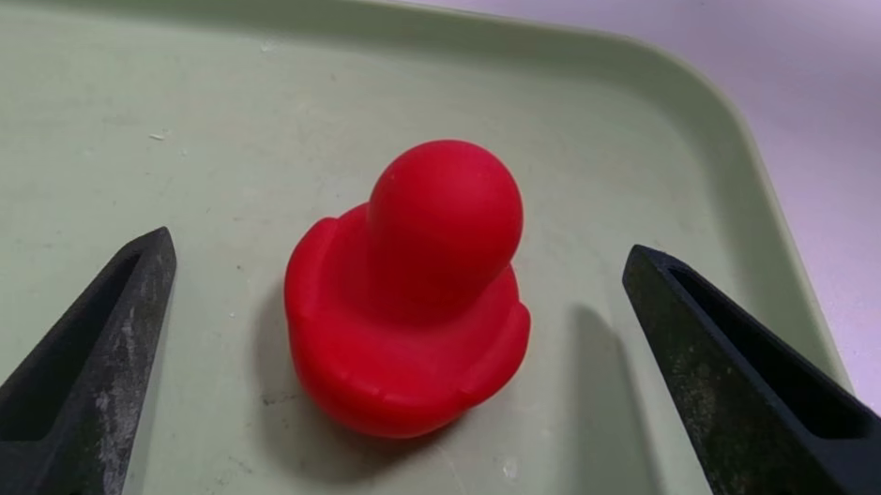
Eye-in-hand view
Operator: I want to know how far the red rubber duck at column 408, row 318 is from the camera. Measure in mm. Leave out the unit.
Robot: 102
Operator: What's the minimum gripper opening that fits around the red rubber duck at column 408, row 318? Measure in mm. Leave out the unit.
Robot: 43
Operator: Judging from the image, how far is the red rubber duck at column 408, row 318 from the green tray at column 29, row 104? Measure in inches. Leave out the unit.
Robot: 4.3
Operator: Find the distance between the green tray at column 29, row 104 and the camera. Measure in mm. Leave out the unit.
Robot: 145
